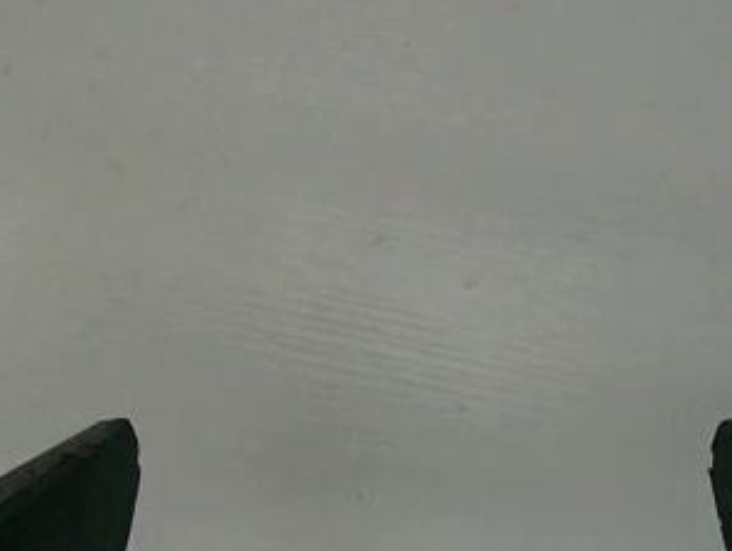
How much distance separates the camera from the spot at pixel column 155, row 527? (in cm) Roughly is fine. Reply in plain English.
Relative to the camera, the spot at pixel column 155, row 527 sits at a depth of 35 centimetres.
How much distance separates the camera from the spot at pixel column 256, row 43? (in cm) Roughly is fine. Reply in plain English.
Relative to the camera, the spot at pixel column 256, row 43 sits at a depth of 39 centimetres.
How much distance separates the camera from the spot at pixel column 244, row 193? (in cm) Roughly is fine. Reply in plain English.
Relative to the camera, the spot at pixel column 244, row 193 sits at a depth of 37 centimetres.
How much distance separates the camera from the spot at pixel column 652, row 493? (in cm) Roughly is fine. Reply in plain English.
Relative to the camera, the spot at pixel column 652, row 493 sits at a depth of 35 centimetres.
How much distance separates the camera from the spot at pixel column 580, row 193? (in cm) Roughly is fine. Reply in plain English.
Relative to the camera, the spot at pixel column 580, row 193 sits at a depth of 38 centimetres.
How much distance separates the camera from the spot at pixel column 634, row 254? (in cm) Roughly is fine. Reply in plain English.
Relative to the camera, the spot at pixel column 634, row 254 sits at a depth of 37 centimetres.
